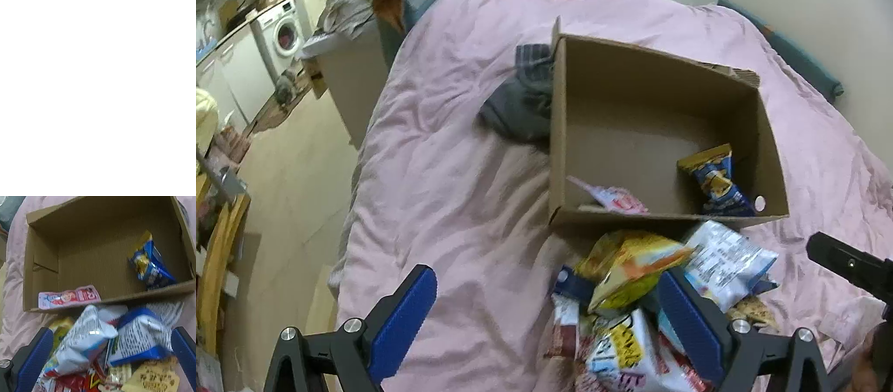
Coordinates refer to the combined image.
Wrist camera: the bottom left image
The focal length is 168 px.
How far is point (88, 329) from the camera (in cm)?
17.1
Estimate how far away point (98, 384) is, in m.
0.17
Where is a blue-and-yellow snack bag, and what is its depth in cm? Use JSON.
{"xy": [150, 265], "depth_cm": 23.5}
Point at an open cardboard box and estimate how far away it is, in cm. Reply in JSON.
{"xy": [42, 255], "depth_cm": 32.9}
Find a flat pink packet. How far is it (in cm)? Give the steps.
Position in the image: (68, 297)
Edges: (37, 302), (98, 293)
Apparent span = √((98 − 37)² + (302 − 293)²) = 62 px
True span ≈ 10.9 cm
Depth = focal length × true span / apparent span = 168 × 10.9 / 62 = 29.5 cm
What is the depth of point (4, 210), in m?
0.51
